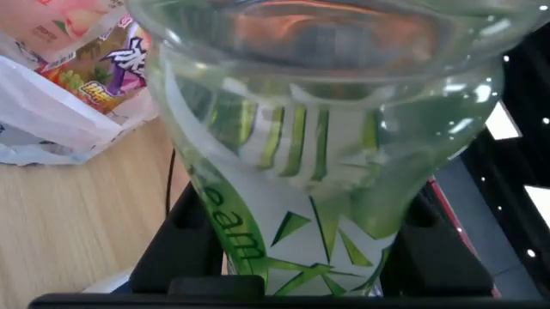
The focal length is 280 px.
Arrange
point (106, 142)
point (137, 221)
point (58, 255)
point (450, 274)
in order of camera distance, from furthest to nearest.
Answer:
point (137, 221) > point (106, 142) > point (58, 255) > point (450, 274)

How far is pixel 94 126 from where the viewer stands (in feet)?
0.73

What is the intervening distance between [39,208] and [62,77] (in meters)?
0.11

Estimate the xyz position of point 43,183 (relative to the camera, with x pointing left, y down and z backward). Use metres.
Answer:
(0.190, 0.022, -0.230)

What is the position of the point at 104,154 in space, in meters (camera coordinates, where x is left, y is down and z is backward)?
(0.187, -0.001, -0.310)

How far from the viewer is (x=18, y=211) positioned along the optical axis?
0.20 meters

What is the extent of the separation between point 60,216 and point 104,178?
6.9 cm

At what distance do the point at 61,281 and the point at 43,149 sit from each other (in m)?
0.10

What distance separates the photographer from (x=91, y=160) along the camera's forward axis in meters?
0.29

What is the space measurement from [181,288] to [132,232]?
27.5 centimetres

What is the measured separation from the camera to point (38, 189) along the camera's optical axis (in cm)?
22.4

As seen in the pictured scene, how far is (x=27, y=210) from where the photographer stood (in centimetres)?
20.9

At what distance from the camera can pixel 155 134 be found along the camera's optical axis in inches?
17.08

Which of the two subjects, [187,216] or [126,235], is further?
[126,235]

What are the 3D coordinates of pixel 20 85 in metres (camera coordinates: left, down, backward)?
(0.161, -0.045, -0.178)

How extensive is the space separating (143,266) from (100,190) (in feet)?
0.84

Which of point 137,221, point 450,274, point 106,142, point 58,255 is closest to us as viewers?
point 450,274

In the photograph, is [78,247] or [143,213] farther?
[143,213]

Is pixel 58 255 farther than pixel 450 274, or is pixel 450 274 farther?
pixel 58 255

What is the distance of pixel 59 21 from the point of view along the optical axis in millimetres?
265

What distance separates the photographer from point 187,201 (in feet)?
0.30

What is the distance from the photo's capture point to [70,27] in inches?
10.76

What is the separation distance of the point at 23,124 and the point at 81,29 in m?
0.13
